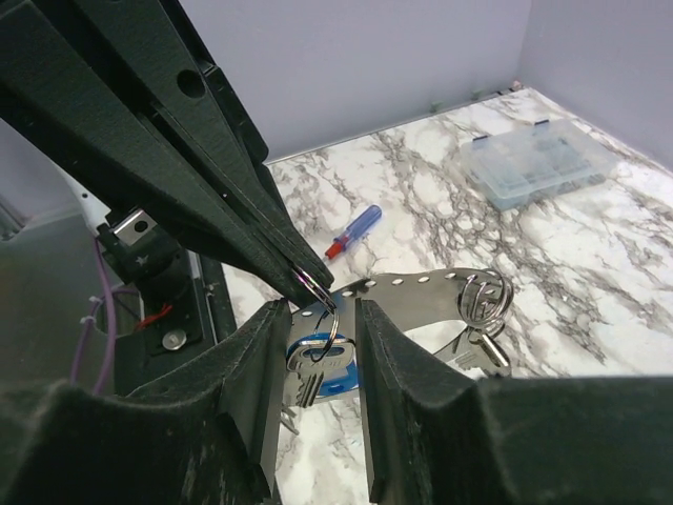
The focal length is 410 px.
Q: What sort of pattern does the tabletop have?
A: The tabletop has a marble-like pattern of grey and brownish veins on a white background.
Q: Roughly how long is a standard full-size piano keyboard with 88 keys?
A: A full-size 88-key piano keyboard is a little over 1.2 metres long, or about 4 feet.
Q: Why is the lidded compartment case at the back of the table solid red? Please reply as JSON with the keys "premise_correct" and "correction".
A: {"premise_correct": false, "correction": "The case isn't solid red; it is see-through and pale, with small blue latches."}
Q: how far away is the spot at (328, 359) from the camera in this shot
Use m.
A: 0.162 meters
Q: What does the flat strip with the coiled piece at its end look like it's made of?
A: It looks like it's made of shiny, silvery metal.
